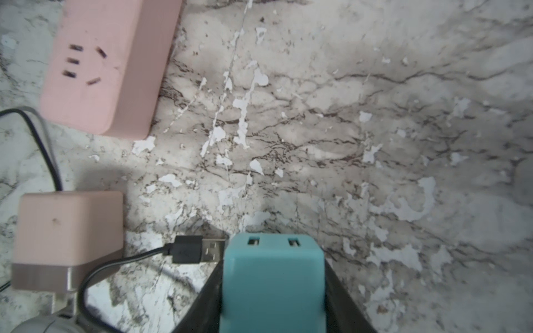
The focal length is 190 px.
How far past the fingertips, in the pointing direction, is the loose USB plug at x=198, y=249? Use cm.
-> 0.7cm
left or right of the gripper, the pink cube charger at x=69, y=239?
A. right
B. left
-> B
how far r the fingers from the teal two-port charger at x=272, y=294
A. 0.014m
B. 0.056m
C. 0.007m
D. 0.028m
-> D
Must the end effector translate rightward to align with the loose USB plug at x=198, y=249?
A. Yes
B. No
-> B
